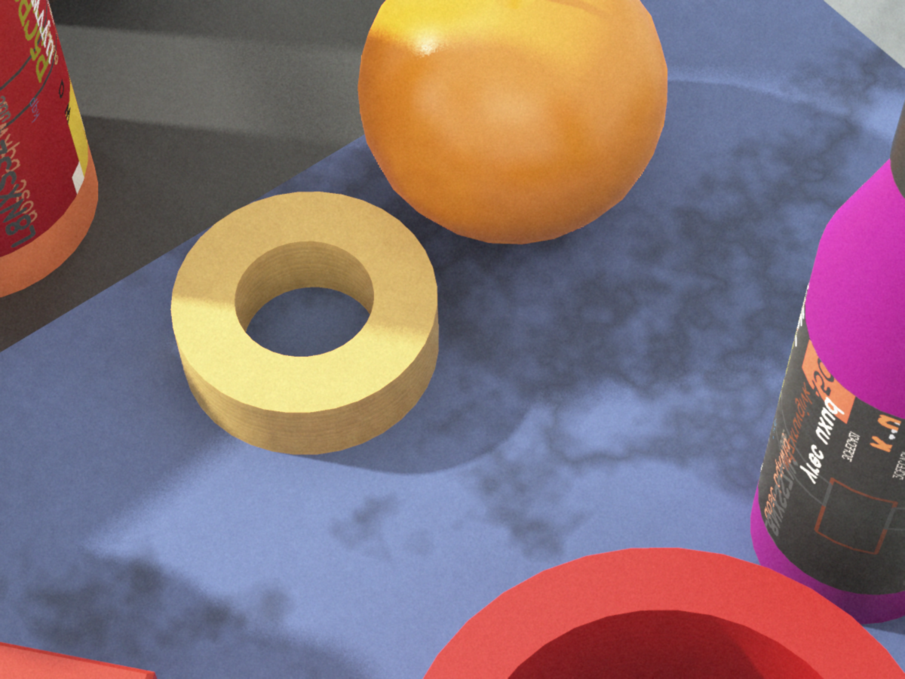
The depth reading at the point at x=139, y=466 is 43.0 cm.
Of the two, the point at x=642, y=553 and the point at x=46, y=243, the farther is the point at x=46, y=243.
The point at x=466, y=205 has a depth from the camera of 42.6 cm.
